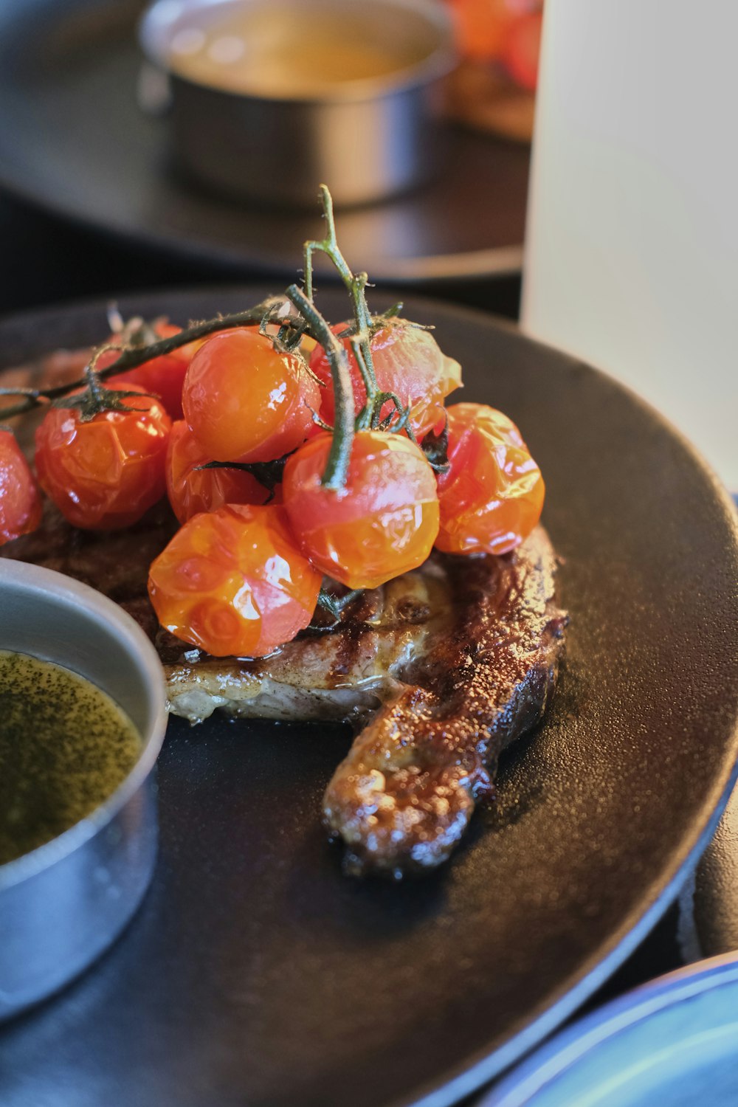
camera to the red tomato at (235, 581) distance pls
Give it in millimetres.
298 millimetres

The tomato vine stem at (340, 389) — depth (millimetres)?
284 millimetres

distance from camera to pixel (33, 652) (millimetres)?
312 millimetres

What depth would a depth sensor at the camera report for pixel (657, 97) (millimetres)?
392 millimetres

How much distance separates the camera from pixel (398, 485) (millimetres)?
294 millimetres

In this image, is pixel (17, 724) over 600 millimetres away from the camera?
no

